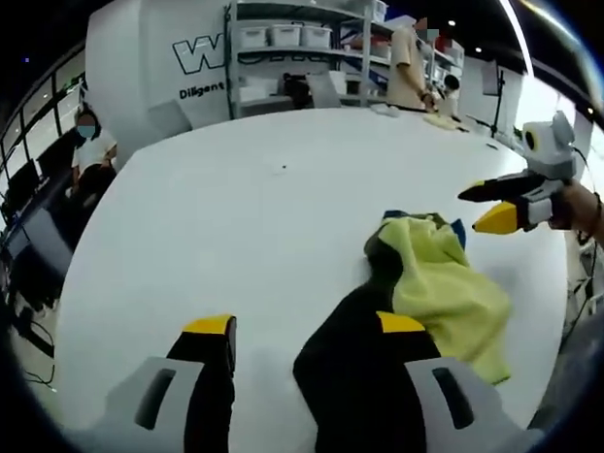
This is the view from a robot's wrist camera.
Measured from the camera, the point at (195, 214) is 11.1 inches away.
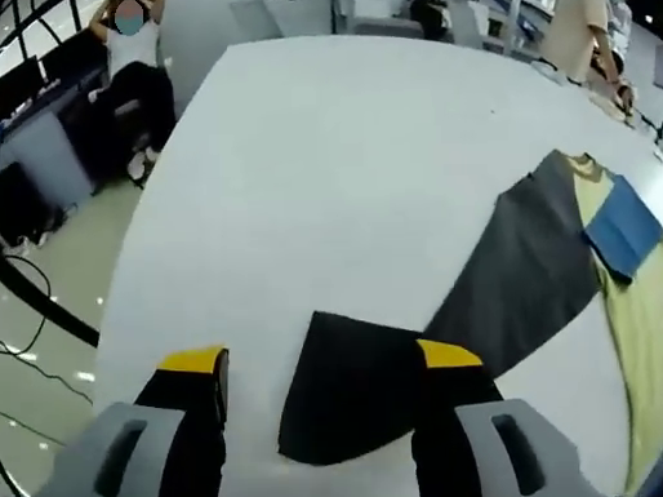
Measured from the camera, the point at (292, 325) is 6.3 inches away.
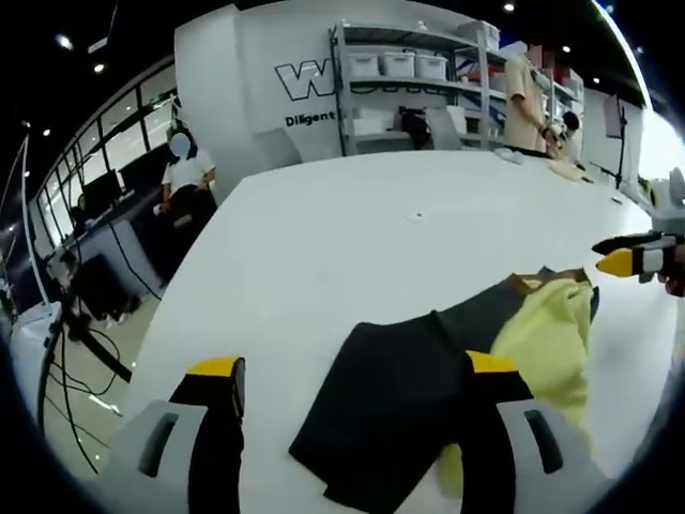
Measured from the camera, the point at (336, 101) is 81.5 inches away.
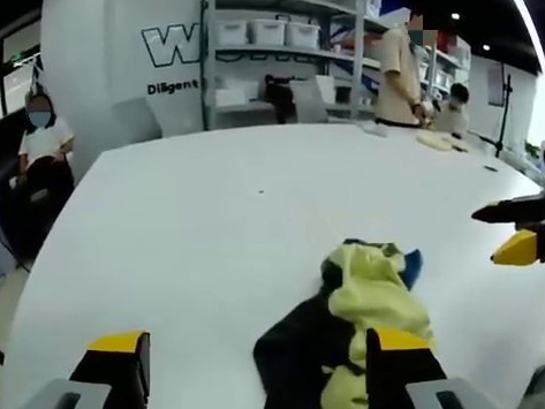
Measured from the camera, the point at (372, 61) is 88.2 inches away.
